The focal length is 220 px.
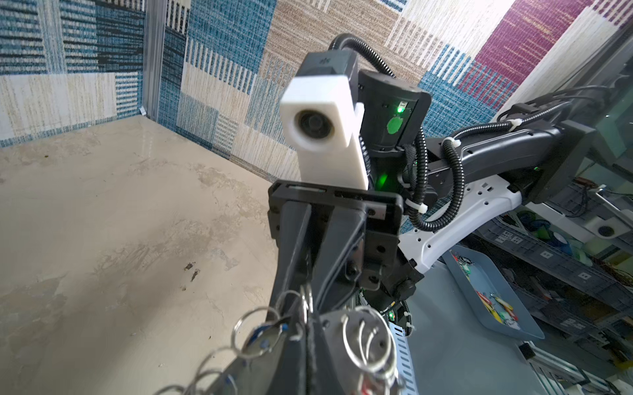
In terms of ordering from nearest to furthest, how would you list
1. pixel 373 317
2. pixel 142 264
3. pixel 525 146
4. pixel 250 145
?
pixel 373 317
pixel 525 146
pixel 142 264
pixel 250 145

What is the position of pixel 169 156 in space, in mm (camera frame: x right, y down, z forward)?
(-353, -84, 584)

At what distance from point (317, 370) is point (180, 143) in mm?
710

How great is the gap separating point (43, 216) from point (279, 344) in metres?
0.483

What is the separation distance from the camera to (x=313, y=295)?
0.368 ft

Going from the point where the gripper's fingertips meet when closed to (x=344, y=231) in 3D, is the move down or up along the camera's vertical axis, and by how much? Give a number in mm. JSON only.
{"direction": "up", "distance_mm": 28}

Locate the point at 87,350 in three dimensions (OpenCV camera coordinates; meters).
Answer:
(-0.252, 0.175, 0.258)

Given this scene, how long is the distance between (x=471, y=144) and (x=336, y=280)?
0.269 m

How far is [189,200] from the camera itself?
50.1 centimetres

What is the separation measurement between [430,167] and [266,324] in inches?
9.44

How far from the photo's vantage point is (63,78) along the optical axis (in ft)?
1.562

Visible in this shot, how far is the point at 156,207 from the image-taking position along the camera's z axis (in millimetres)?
449

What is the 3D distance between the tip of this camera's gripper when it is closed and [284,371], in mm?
33

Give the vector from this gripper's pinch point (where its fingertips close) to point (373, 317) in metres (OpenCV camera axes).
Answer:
(0.032, 0.002, 0.005)

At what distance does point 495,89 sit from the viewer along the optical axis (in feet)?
1.794

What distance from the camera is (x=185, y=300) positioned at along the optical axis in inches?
13.46

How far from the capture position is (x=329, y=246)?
13.0 centimetres

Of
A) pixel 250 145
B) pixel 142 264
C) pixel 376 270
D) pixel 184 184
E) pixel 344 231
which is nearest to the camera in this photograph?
pixel 344 231

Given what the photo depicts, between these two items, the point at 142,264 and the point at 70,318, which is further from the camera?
the point at 142,264

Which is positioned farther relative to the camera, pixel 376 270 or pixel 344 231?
pixel 376 270

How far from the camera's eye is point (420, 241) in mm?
397

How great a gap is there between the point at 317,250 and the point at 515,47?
67.6 cm

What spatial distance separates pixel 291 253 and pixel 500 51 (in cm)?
68.7

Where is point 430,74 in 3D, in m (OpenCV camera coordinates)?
(0.318, -0.274, 0.554)

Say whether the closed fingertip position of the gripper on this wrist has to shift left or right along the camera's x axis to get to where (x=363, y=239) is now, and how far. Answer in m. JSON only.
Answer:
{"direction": "right", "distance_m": 0.040}

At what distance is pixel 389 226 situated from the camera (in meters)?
0.161

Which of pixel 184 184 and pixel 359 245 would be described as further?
pixel 184 184
